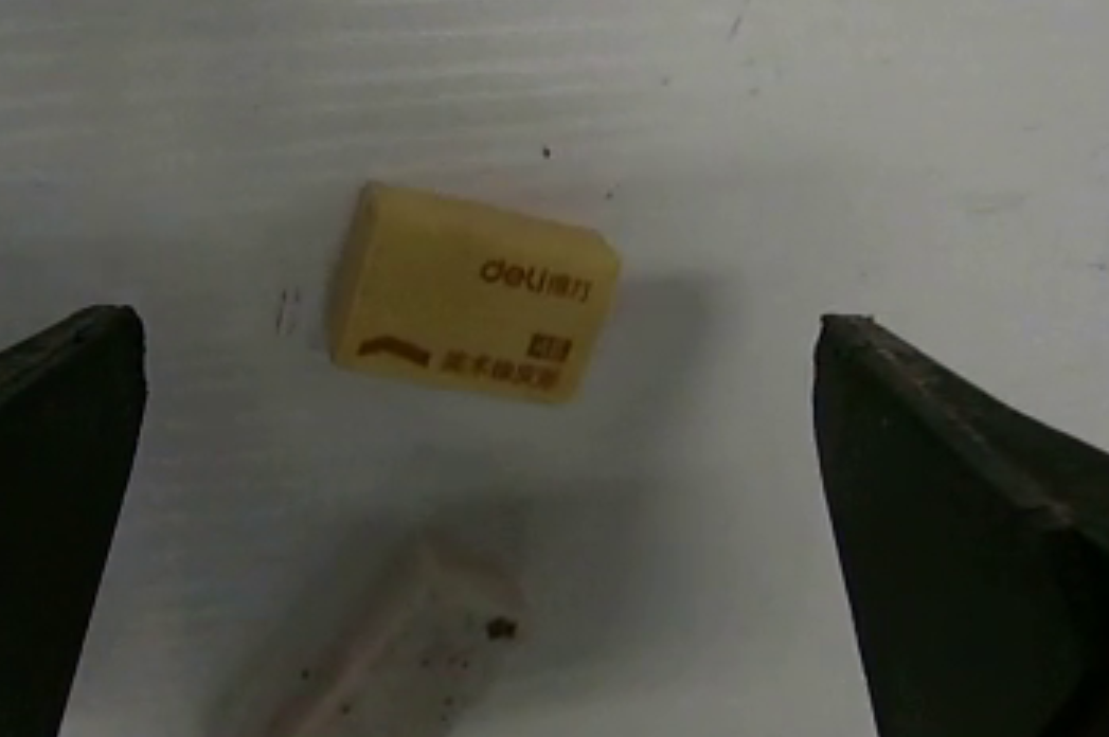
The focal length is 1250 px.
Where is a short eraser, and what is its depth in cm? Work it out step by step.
Position in the image: (459, 297)
Edges: (341, 269), (598, 326)
Span in the image = √((598 - 341)² + (326 - 269)²) = 263 px
Actual span ≈ 3.3 cm
Distance = focal length × actual span / span in the image = 1250 × 3.3 / 263 = 15.7 cm
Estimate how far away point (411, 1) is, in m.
0.152
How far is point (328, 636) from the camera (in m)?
0.180
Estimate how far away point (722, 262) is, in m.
0.175
